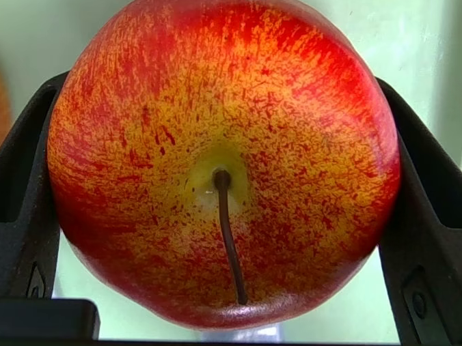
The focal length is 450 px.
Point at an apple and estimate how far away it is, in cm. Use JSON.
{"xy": [224, 143], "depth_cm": 8.4}
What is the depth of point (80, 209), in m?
0.090
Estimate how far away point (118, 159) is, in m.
0.084
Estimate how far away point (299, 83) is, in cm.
8.1
